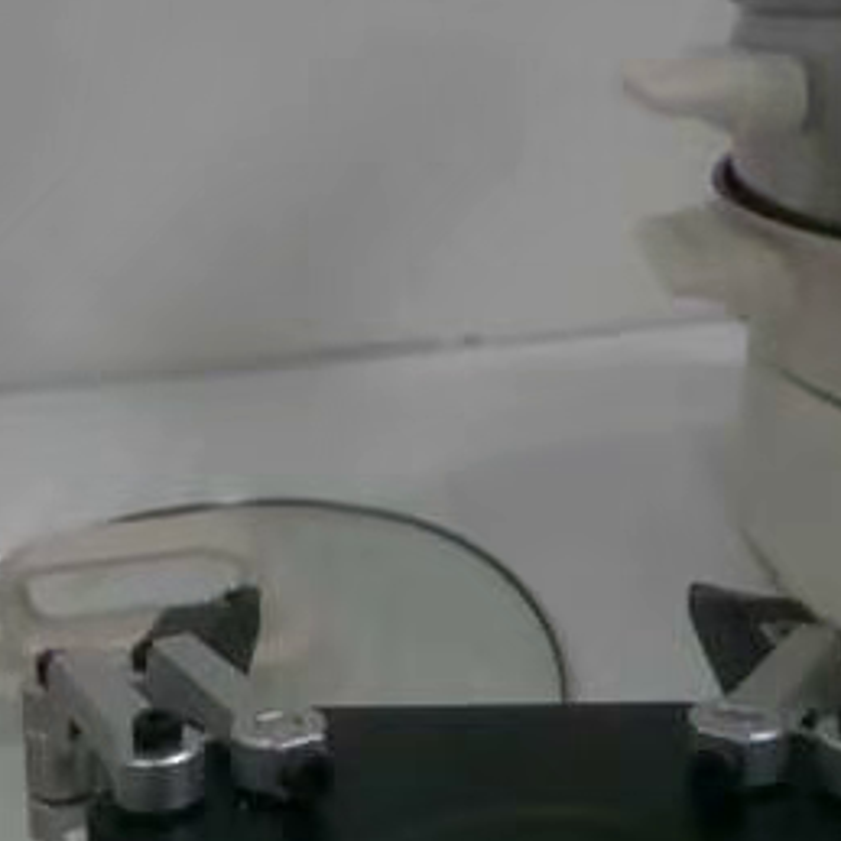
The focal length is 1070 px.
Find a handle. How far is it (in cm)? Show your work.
Position in the image: (732, 89)
Edge pixels: (628, 94), (806, 94)
Span in the image = 806 - 628 = 178 px
Physical span ~ 5.7 cm
Depth = focal length * physical span / span in the image = 1070 * 5.7 / 178 = 34.3 cm
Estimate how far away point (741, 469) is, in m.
0.43
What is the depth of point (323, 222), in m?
0.67
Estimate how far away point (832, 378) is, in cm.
34.1
